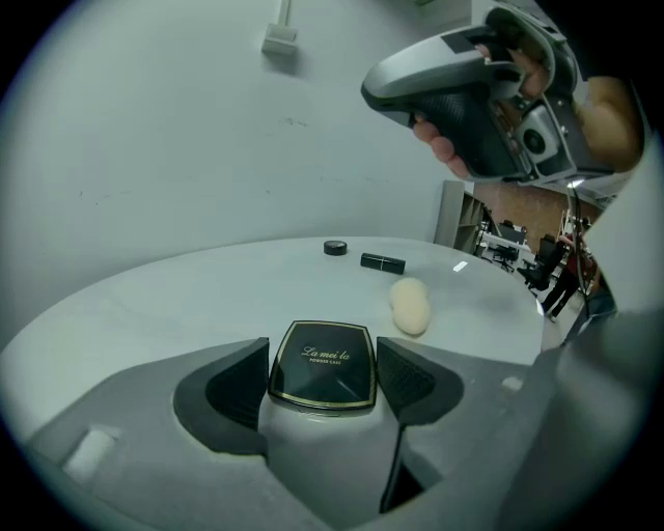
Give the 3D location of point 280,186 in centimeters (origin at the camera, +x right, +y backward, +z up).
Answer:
(-13.1, -38.4, 20.7)

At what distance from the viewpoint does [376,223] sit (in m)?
0.618

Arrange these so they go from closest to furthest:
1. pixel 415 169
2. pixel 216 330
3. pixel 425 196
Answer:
pixel 216 330 → pixel 415 169 → pixel 425 196

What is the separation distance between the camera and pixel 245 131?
28.5cm

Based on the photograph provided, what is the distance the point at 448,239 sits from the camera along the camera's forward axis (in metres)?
0.934

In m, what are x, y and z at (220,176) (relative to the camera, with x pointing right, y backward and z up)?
(-0.259, -0.300, 0.206)

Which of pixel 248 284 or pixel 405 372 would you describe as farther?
pixel 248 284

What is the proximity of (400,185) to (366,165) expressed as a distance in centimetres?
22.4

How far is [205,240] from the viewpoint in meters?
0.330

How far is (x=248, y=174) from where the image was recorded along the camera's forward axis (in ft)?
1.090

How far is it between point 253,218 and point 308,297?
0.299m

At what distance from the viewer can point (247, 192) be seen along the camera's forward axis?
1.139 ft

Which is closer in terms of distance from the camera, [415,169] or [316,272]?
[316,272]

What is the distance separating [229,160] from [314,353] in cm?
43.2

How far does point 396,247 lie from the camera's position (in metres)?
0.388

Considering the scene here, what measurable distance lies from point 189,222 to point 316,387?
43.2cm

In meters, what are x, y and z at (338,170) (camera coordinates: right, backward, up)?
(0.028, -0.453, 0.294)

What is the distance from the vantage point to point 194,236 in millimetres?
313

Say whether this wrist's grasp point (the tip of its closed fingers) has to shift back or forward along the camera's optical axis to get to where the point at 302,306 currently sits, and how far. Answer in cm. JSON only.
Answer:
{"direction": "forward", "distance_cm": 6.6}

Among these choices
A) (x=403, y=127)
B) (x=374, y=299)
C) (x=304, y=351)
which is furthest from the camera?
(x=403, y=127)

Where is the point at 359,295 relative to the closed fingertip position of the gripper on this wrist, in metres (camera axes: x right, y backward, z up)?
(0.030, -0.089, 0.012)

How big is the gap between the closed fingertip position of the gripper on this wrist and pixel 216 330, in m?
0.126

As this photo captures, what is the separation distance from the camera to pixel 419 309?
128mm

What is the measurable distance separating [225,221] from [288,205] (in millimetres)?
172

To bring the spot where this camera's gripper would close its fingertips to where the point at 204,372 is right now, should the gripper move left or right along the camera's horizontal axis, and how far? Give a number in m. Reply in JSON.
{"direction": "left", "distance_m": 0.054}

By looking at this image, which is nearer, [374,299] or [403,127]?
[374,299]

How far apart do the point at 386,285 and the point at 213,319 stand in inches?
8.91
